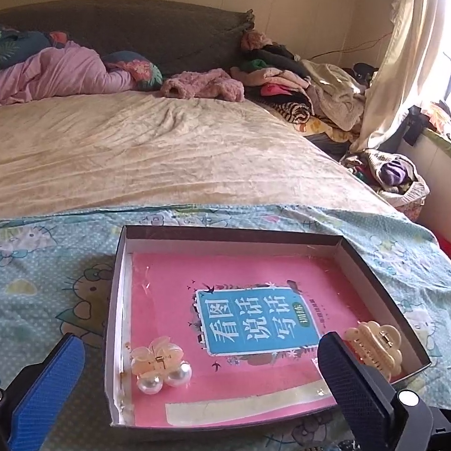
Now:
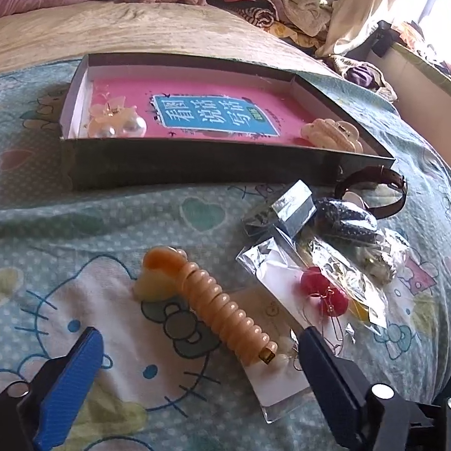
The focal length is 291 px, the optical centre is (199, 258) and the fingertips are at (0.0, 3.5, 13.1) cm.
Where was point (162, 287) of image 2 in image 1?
out of view
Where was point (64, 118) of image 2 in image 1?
[107, 369]
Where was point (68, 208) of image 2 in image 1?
out of view
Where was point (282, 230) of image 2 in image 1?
out of view
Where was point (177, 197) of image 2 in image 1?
out of view
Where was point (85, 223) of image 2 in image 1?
out of view
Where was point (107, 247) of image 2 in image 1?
out of view
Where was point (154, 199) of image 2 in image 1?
out of view
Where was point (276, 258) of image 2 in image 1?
out of view
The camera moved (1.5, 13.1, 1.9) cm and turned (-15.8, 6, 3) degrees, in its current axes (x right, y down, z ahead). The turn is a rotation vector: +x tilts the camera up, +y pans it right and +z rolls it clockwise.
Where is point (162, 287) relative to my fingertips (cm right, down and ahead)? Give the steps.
Same point in image 1: out of view, so can't triangulate
Depth by eye ≈ 14.5 cm
Right of the camera = (x - centre x) * depth / focal length = (162 - 199) * 14.5 / 291 = -1.8 cm
Down from the camera = (y - centre y) * depth / focal length = (287 - 258) * 14.5 / 291 = 1.4 cm
From the fingertips = (right, down, depth) - fingertips = (-1.8, 1.4, 14.5) - (0.0, 3.5, 13.1) = (-1.8, -2.1, 1.4) cm
Between the fingers? no
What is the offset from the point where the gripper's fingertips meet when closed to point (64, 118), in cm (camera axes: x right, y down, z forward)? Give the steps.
Same point in image 1: (107, 369)
Lens distortion: too large to triangulate
Depth by eye ≈ 17.2 cm
Right of the camera ≈ -9.5 cm
Down from the camera ≈ -9.9 cm
From the fingertips = (right, down, depth) - fingertips = (-9.5, -9.9, 17.2) - (0.0, 3.5, 13.1) = (-9.5, -13.4, 4.1) cm
Between the fingers? no
